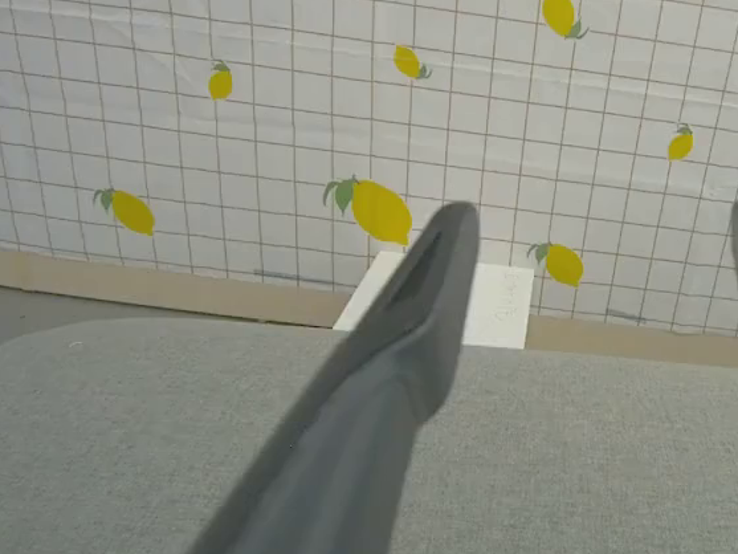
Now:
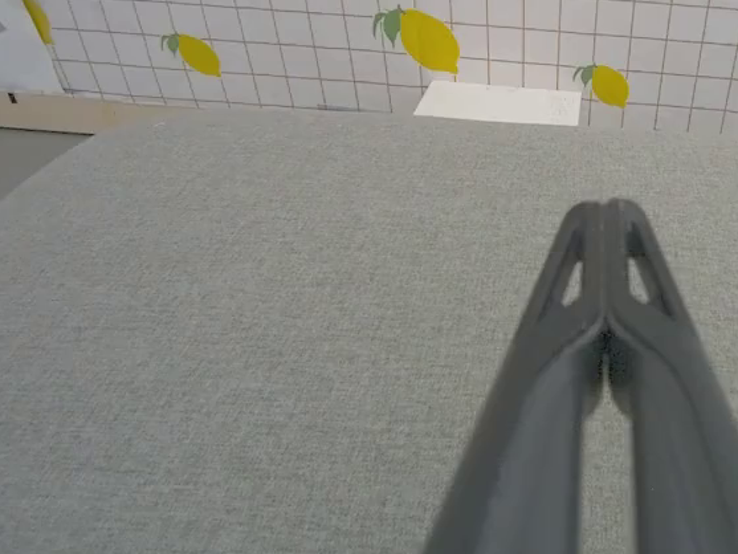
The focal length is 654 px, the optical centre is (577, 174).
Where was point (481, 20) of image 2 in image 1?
[437, 194]
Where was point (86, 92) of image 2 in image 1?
[2, 241]
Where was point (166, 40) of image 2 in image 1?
[99, 195]
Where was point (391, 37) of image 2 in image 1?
[341, 206]
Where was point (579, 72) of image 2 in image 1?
[533, 249]
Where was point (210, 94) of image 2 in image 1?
[137, 253]
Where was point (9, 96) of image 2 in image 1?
out of view
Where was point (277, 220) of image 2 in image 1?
[200, 489]
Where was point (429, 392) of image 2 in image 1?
out of view
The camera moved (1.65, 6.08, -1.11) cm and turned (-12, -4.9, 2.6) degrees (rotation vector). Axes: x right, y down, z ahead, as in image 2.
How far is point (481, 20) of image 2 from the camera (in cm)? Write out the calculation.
Same point in image 1: (437, 194)
Lens distortion: small
Corrected for the turn = (437, 194) rotated by (12, 4.9, -2.6) degrees = (491, 62)
Shift in y = 62 - 20 = 42 px
Pixels from centre = 62 - 174 = -112 px
Depth = (focal length × move down - pixels from centre × move ahead) / shift = (654 × 6.08 - (-112) × (-1.11)) / 42 = (3976.32 - 124.32) / 42 = 3852 / 42 = 91.7 cm
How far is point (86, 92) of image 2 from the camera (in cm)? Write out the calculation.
Same point in image 1: (2, 241)
Lens distortion: too large to triangulate
Depth ≈ 100.2 cm
